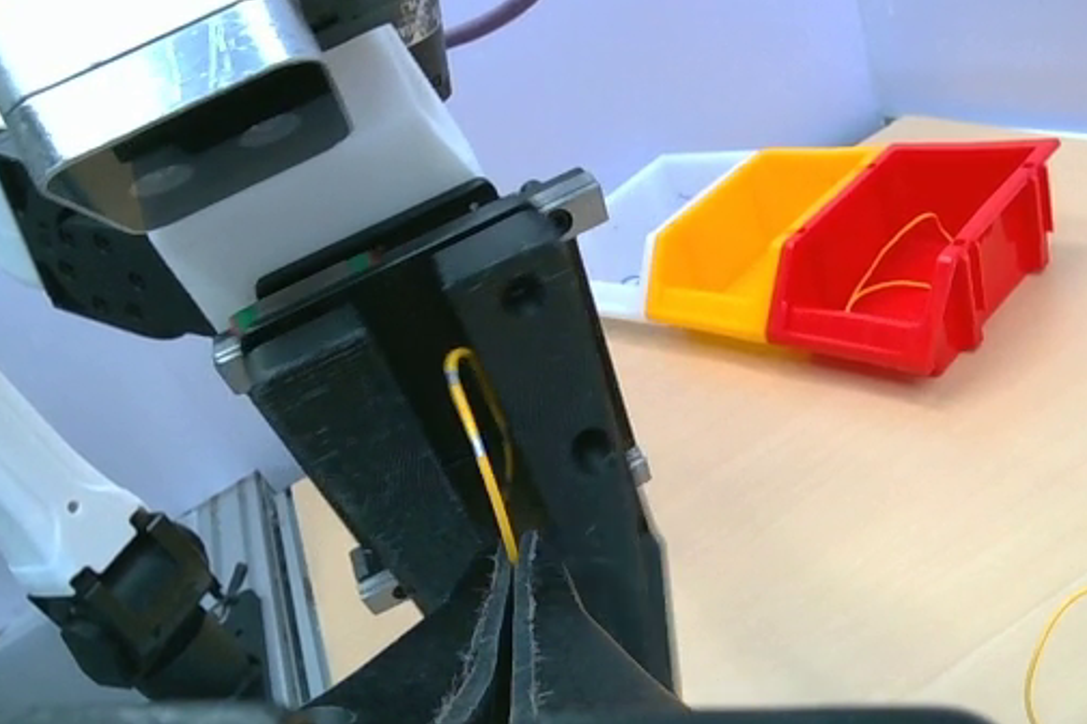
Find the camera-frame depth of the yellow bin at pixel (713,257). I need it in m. Maybe 0.697 metres.
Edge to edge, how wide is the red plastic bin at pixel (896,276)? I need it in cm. I'd say 17.2 centimetres.
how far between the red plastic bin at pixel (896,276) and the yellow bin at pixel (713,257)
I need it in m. Approximately 0.145 metres.
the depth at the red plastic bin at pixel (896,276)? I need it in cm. Maybe 62.0 centimetres.
